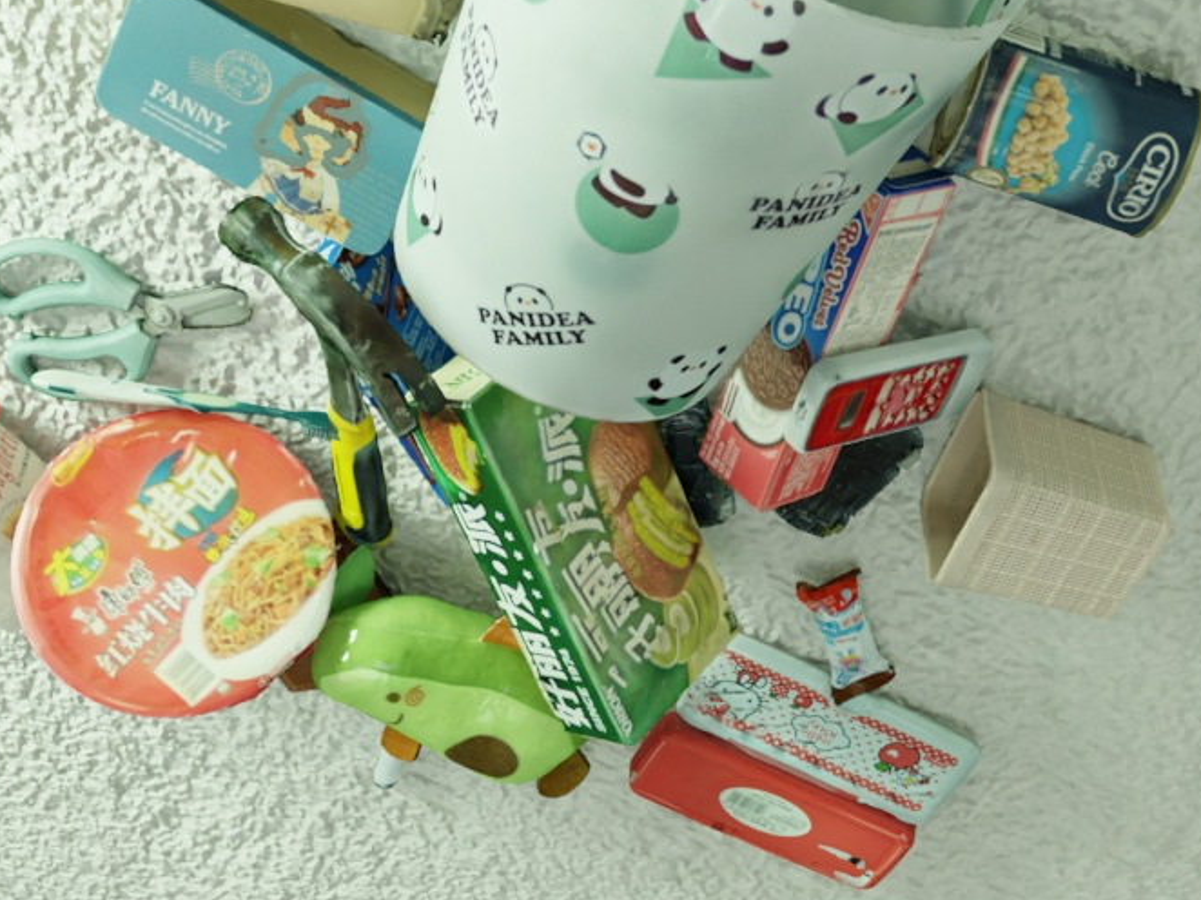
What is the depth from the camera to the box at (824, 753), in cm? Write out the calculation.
Edges: (677, 700), (930, 815)
True size across the line of sight ~ 18.9 cm
Size in the image = sqrt((930 - 677)**2 + (815 - 700)**2) = 278 px
Focal length ~ 1660 px
Distance from the camera = focal length * true size / size in the image = 1660 * 18.9 / 278 = 112.9 cm
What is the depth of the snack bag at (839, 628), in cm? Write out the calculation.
Edges: (828, 579), (868, 693)
True size across the line of sight ~ 7.7 cm
Size in the image = sqrt((868 - 828)**2 + (693 - 579)**2) = 121 px
Distance from the camera = focal length * true size / size in the image = 1660 * 7.7 / 121 = 105.6 cm
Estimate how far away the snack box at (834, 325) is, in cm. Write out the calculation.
Edges: (913, 149), (756, 511)
True size across the line of sight ~ 21.1 cm
Size in the image = sqrt((913 - 756)**2 + (511 - 149)**2) = 395 px
Distance from the camera = focal length * true size / size in the image = 1660 * 21.1 / 395 = 88.7 cm
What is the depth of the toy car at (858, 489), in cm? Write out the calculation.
Edges: (800, 531), (908, 429)
True size across the line of sight ~ 8.7 cm
Size in the image = sqrt((908 - 800)**2 + (531 - 429)**2) = 149 px
Distance from the camera = focal length * true size / size in the image = 1660 * 8.7 / 149 = 96.9 cm
